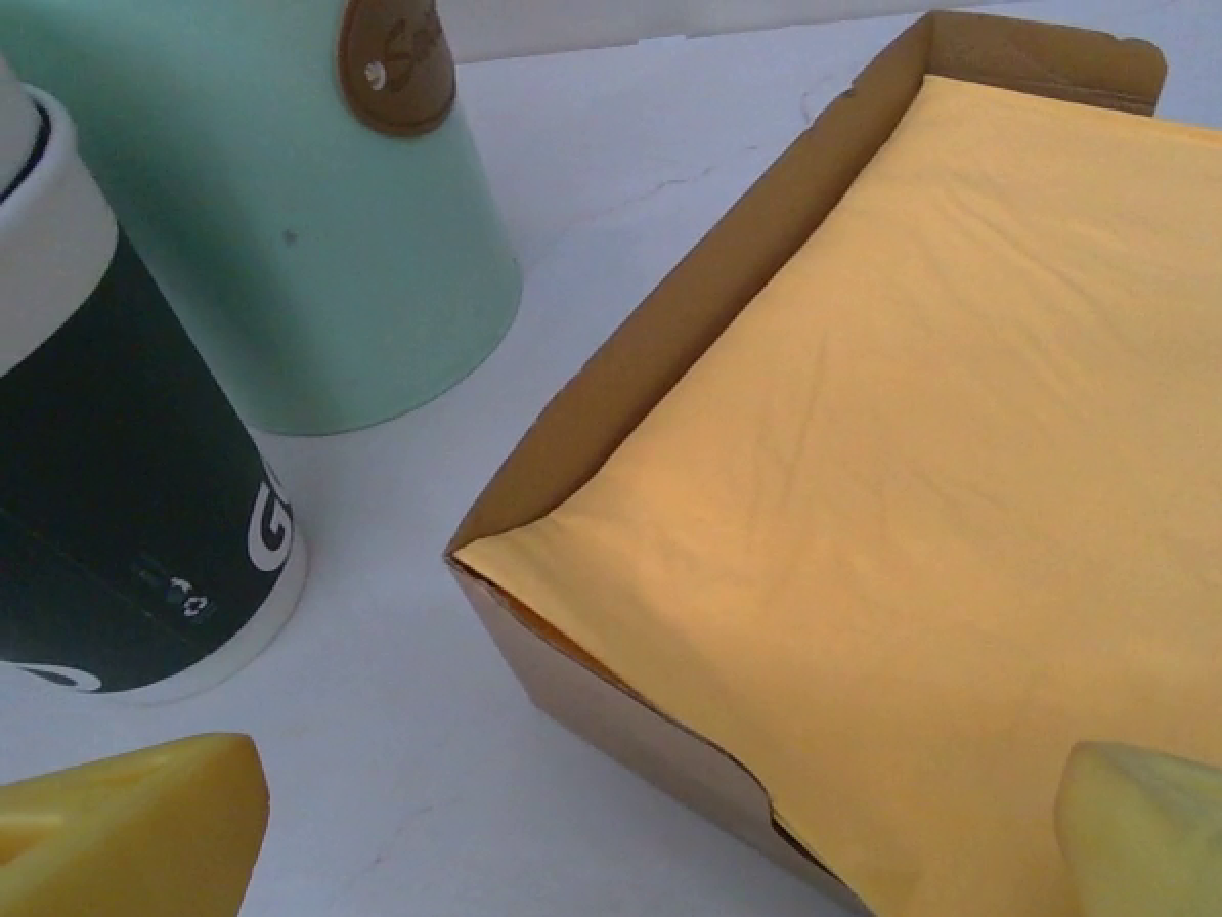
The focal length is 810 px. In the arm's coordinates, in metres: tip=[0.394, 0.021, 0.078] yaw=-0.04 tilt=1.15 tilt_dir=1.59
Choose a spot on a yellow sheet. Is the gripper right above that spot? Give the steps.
Yellow sheet: pixel (967, 516)
Going straight down, the gripper lands at: (707, 905)
Error right in the image ≈ 0.051 m
Error up in the image ≈ 0.053 m
Image right, in the arm's axes = (cos(yaw), sin(yaw)) = (cos(-0.04), sin(-0.04)) = (0.999, -0.040)
Image up, in the arm's axes = (-sin(yaw), cos(yaw)) = (0.040, 0.999)
Move = error right × image right + error up × image up = 0.051 × (0.999, -0.040) + 0.053 × (0.040, 0.999) = (0.053, 0.051) m
Target = tip + move = (0.394, 0.021) + (0.053, 0.051) = (0.447, 0.072) m
Length of the move = √(0.053² + 0.051²) = 0.074 m
Lined up (within 0.02 m)? 0.074 ≥ 0.02, so no
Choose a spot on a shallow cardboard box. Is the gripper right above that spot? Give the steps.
Shallow cardboard box: pixel (1057, 62)
Going straight down, the gripper lands at: (707, 905)
Error right in the image ≈ 0.103 m
Error up in the image ≈ 0.187 m
Image right, in the arm's axes = (cos(yaw), sin(yaw)) = (cos(-0.04), sin(-0.04)) = (0.999, -0.040)
Image up, in the arm's axes = (-sin(yaw), cos(yaw)) = (0.040, 0.999)
Move = error right × image right + error up × image up = 0.103 × (0.999, -0.040) + 0.187 × (0.040, 0.999) = (0.110, 0.183) m
Target = tip + move = (0.394, 0.021) + (0.110, 0.183) = (0.504, 0.204) m
Length of the move = √(0.110² + 0.183²) = 0.214 m
Lined up (within 0.02 m)? 0.214 ≥ 0.02, so no
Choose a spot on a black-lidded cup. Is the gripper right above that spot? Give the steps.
Black-lidded cup: pixel (152, 551)
Going straight down, the gripper lands at: (707, 905)
Error right in the image ≈ -0.102 m
Error up in the image ≈ 0.053 m
Image right, in the arm's axes = (cos(yaw), sin(yaw)) = (cos(-0.04), sin(-0.04)) = (0.999, -0.040)
Image up, in the arm's axes = (-sin(yaw), cos(yaw)) = (0.040, 0.999)
Move = error right × image right + error up × image up = -0.102 × (0.999, -0.040) + 0.053 × (0.040, 0.999) = (-0.100, 0.057) m
Target = tip + move = (0.394, 0.021) + (-0.100, 0.057) = (0.294, 0.078) m
Length of the move = √((-0.100)² + 0.057²) = 0.115 m
Lined up (within 0.02 m)? 0.115 ≥ 0.02, so no
